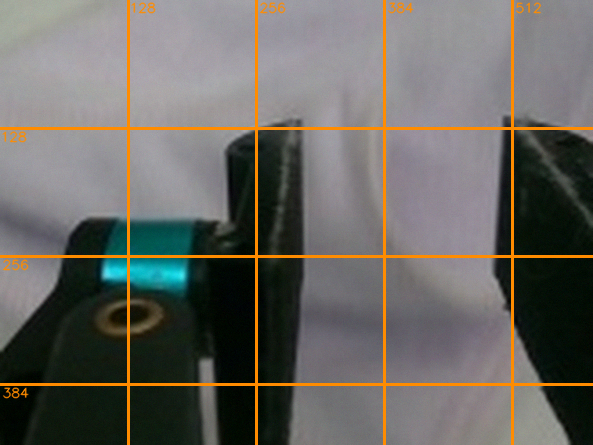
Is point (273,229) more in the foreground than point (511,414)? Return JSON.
{"result": true}
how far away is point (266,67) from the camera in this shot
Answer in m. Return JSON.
{"result_m": 0.246}
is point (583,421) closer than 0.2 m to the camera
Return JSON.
{"result": true}
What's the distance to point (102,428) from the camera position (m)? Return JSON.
{"result_m": 0.057}
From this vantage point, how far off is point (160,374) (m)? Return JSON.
{"result_m": 0.062}
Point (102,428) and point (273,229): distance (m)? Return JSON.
{"result_m": 0.027}
